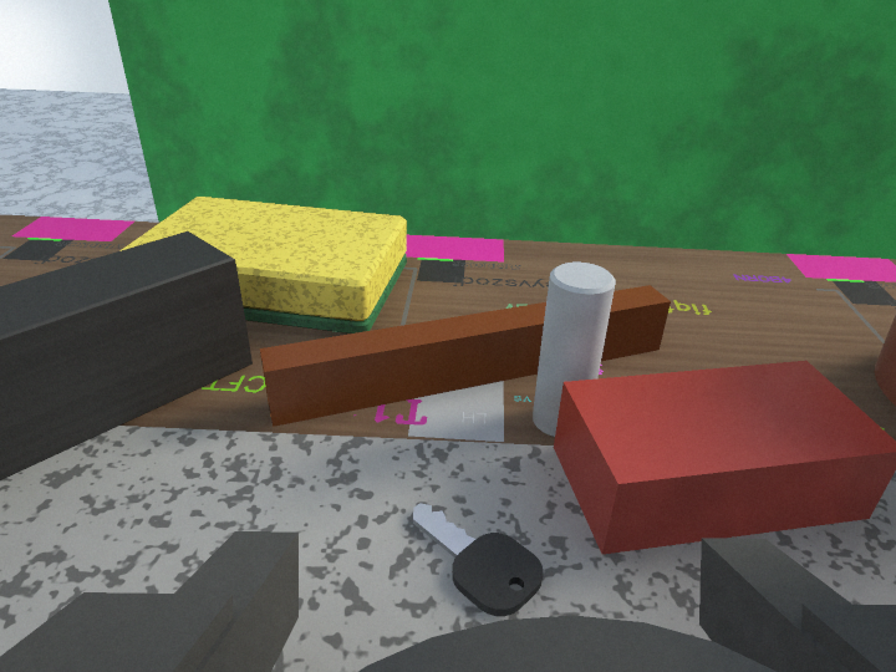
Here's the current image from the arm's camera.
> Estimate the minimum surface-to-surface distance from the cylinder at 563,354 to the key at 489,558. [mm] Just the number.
49
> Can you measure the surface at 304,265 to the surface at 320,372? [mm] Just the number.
68
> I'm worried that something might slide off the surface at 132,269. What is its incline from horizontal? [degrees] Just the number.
0
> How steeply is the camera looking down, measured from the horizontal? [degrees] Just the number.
33
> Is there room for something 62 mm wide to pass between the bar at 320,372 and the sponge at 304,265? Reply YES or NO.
NO
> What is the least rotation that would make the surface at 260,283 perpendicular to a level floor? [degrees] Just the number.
0
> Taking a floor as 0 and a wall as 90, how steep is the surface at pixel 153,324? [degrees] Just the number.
90
